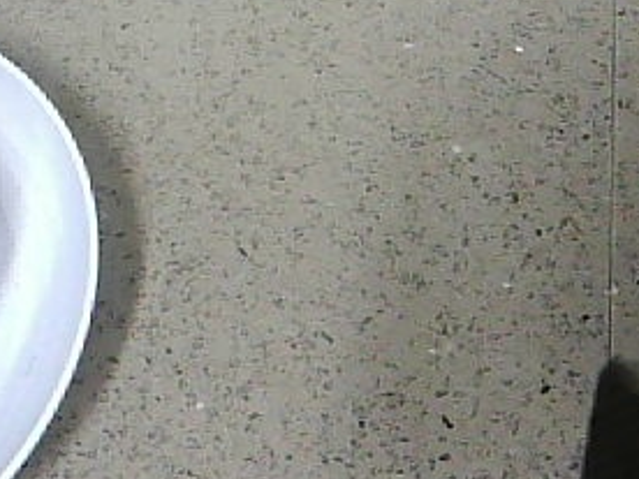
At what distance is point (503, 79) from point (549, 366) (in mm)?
116

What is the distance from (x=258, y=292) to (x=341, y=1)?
0.438 feet

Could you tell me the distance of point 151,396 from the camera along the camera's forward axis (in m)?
0.371

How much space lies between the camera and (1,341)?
0.371 metres

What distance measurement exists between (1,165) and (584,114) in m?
0.213

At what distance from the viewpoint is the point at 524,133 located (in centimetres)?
42.2

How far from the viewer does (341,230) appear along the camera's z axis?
0.401 m

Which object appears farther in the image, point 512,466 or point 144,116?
point 144,116

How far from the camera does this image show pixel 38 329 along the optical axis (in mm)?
368

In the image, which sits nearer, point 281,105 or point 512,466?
point 512,466

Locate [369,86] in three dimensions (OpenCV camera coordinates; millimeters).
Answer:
(19, -58, 432)

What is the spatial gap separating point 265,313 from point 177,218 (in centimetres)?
4.9

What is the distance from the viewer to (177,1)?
17.83 inches

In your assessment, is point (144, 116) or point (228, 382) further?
point (144, 116)

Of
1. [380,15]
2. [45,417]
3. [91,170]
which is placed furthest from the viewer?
[380,15]

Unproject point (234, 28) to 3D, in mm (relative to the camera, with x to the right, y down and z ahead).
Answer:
(-33, -83, 446)

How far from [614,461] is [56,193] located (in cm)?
29.5

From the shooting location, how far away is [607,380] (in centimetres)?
12.0

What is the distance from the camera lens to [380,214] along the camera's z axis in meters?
0.405

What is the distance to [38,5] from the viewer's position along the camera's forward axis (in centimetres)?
45.1

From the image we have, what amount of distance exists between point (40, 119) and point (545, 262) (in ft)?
0.591

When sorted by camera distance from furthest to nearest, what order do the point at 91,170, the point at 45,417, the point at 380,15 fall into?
the point at 380,15
the point at 91,170
the point at 45,417

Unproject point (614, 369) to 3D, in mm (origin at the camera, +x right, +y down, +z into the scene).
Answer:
(29, 13, 118)
